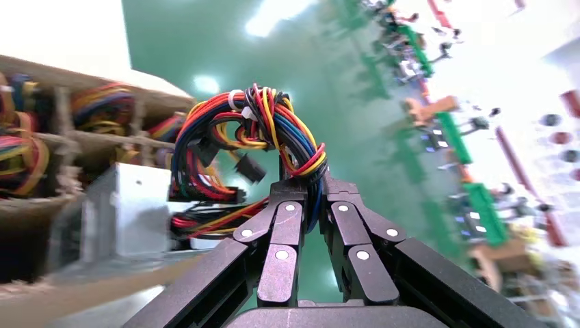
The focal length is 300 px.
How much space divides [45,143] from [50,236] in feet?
0.36

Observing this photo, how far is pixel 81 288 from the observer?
1.011 feet

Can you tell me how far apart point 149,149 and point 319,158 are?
364 mm

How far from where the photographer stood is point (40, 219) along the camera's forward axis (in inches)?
13.19

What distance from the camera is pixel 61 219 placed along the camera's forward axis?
32.8 cm

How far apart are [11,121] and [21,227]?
0.12m

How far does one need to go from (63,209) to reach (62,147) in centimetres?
7.4

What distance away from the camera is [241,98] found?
138 millimetres

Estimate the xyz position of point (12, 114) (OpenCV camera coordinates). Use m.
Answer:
(-0.288, -0.055, 0.305)

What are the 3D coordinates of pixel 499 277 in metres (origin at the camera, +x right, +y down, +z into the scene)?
(3.183, 1.695, 4.525)

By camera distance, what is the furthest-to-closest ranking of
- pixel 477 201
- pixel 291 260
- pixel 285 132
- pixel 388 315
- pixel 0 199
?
1. pixel 477 201
2. pixel 0 199
3. pixel 285 132
4. pixel 291 260
5. pixel 388 315

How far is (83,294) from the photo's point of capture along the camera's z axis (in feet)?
1.08

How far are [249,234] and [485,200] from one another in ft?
17.08

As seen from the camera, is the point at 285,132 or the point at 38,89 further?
the point at 38,89

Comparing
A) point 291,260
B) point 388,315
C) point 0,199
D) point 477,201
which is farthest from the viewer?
point 477,201

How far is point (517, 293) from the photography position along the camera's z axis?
451.1 centimetres

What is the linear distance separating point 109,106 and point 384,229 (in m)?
0.42

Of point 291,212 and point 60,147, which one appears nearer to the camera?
point 291,212

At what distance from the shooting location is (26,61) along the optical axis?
0.33m

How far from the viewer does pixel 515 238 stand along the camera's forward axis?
437.6cm

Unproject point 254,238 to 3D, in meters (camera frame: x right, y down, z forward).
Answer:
(-0.012, 0.024, 0.100)

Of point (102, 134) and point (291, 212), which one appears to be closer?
point (291, 212)

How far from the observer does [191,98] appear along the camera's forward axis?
19.61 inches
